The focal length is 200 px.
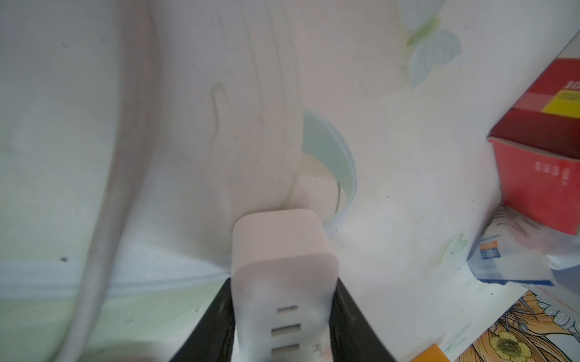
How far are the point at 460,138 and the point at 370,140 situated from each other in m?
0.072

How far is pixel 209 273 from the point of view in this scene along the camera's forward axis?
0.095 m

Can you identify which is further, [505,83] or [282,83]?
[505,83]

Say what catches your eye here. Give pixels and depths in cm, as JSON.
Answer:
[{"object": "white power strip", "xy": [279, 238], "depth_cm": 7.6}]

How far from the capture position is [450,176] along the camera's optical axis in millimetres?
139

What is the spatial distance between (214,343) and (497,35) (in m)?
0.177

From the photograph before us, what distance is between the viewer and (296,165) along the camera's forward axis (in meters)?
0.088

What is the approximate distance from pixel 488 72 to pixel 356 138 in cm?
8.7

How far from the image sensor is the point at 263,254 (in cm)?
6.9

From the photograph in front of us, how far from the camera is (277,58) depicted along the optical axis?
68 millimetres

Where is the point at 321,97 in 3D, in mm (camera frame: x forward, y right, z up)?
(80, 15, 29)

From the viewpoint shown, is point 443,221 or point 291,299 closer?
point 291,299

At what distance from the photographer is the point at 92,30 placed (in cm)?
5.0

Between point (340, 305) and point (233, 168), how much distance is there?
63 mm

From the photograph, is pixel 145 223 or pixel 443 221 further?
pixel 443 221

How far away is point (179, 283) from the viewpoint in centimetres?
9.1

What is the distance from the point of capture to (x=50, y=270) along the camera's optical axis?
69 mm

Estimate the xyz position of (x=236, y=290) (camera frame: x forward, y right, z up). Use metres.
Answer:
(0.071, -0.016, -0.038)
